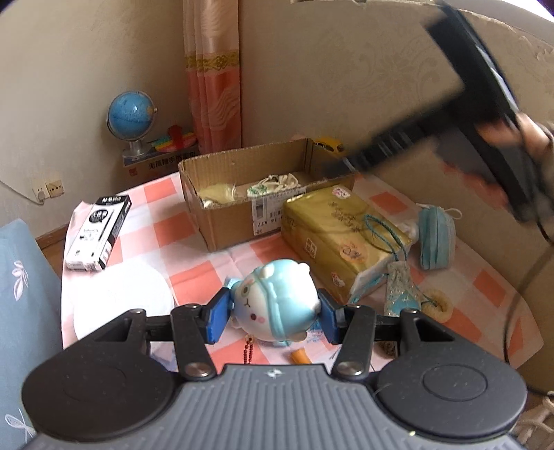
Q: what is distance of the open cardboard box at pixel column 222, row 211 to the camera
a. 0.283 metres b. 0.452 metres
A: a.
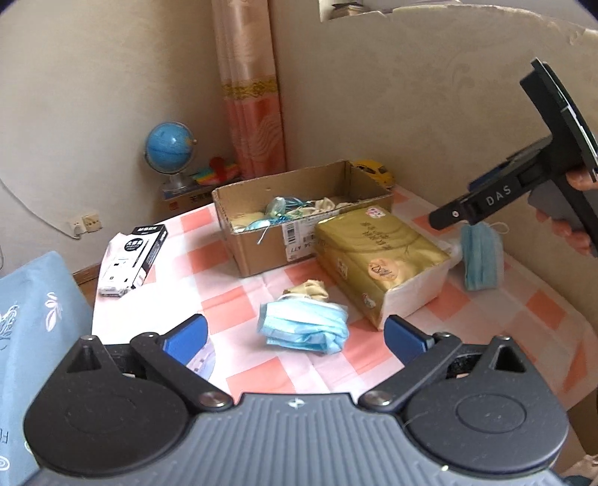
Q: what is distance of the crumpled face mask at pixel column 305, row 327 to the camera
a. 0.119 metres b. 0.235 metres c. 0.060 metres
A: b.
